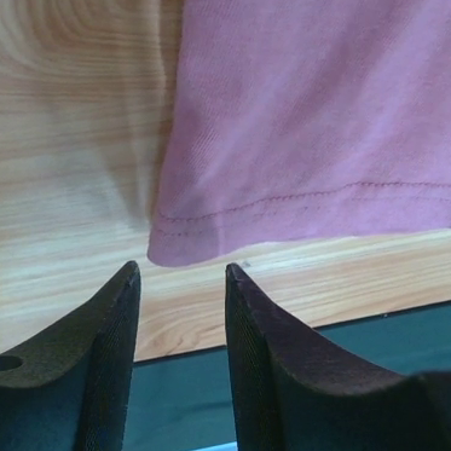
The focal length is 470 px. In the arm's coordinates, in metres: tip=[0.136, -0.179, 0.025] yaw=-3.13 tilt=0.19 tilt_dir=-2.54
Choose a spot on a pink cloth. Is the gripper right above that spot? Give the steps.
Pink cloth: pixel (371, 75)
Where the gripper would land: (176, 254)
Error right in the picture ≈ 0.055 m
Error up in the picture ≈ 0.056 m
Picture right, in the arm's axes = (cos(yaw), sin(yaw)) = (cos(-3.13), sin(-3.13)) = (-1.000, -0.012)
Picture up, in the arm's axes = (-sin(yaw), cos(yaw)) = (0.012, -1.000)
Move = error right × picture right + error up × picture up = 0.055 × (-1.000, -0.012) + 0.056 × (0.012, -1.000) = (-0.054, -0.057) m
New position = tip + move = (0.136, -0.179) + (-0.054, -0.057) = (0.082, -0.236) m
Length of the move = √((-0.054)² + (-0.057)²) = 0.079 m
Lined up (within 0.02 m)? 0.079 ≥ 0.02, so no
